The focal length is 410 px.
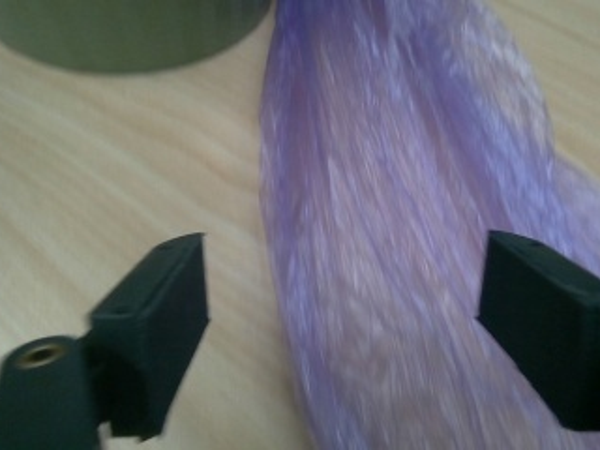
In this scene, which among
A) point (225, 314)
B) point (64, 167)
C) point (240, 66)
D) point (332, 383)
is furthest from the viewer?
point (240, 66)

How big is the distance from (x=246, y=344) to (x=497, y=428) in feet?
0.27

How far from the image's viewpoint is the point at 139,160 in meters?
0.18

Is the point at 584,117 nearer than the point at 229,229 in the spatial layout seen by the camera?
No

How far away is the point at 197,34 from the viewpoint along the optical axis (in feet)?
0.64

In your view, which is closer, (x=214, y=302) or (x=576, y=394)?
(x=576, y=394)

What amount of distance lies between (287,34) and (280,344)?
166mm

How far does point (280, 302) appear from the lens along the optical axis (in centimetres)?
15.0

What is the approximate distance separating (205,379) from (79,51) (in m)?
0.16

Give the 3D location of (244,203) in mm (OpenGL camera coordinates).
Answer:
(-23, 9, -171)

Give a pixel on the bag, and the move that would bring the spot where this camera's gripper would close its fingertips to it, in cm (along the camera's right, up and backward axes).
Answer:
[400, 246], offset (2.7, -0.2, -4.4)

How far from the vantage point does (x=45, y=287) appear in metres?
0.14

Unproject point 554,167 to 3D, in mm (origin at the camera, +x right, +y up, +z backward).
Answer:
(123, 28, -194)

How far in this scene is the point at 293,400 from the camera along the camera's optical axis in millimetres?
134

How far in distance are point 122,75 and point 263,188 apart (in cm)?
9.5

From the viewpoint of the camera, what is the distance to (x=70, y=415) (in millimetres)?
51

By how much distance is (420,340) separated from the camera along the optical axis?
0.13 meters

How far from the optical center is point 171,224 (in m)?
0.16
